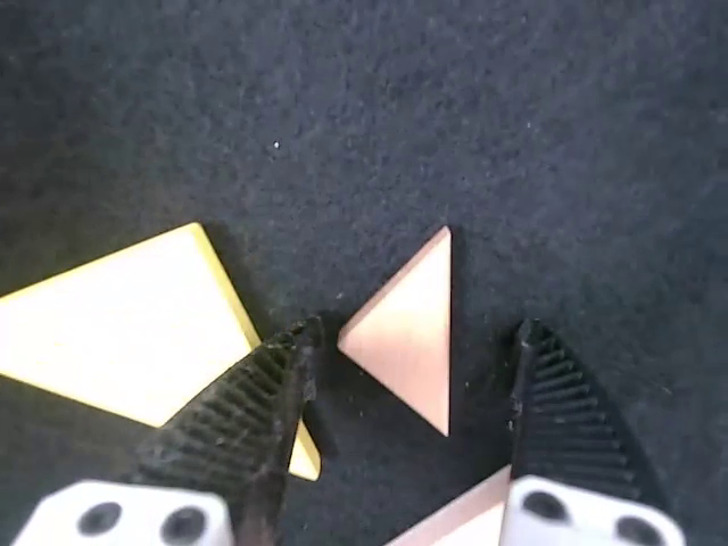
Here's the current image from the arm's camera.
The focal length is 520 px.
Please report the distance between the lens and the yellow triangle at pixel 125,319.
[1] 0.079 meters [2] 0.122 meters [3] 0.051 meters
2
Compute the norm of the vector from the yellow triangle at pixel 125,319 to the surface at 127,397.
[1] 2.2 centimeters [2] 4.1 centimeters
1
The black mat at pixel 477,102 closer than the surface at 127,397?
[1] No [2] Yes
2
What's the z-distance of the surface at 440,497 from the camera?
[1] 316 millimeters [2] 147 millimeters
2
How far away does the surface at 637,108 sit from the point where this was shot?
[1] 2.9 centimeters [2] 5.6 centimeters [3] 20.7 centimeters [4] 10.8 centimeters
4
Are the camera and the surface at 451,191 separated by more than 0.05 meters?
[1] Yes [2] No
1
